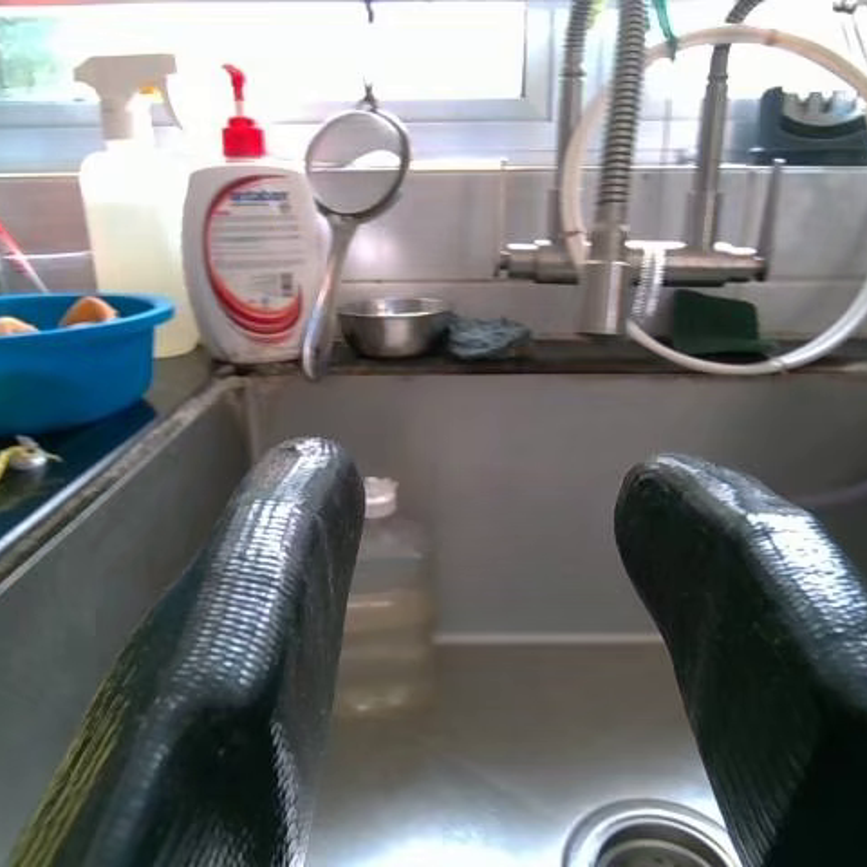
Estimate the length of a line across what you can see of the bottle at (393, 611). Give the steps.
True size ≈ 13.7 cm
Edge pixels: (379, 715), (406, 518)
Size in pixels = √((406 − 379)² + (715 − 518)²) = 199 px
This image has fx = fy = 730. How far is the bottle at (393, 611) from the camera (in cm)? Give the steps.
Depth = focal length × true size ÷ size in pixels = 730 × 13.7 ÷ 199 = 50.3 cm
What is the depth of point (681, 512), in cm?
8.5
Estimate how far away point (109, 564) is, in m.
0.303
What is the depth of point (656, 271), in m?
0.451
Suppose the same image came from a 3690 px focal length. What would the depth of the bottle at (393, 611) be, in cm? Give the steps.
Depth = focal length × true size ÷ size in pixels = 3690 × 13.7 ÷ 199 = 254.0 cm
